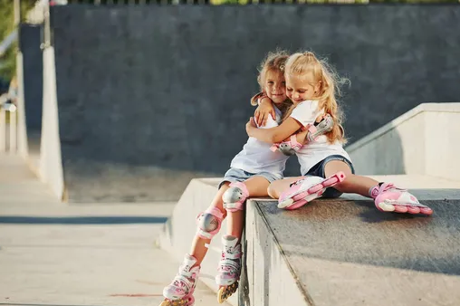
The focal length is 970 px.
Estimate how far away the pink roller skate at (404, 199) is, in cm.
586.7
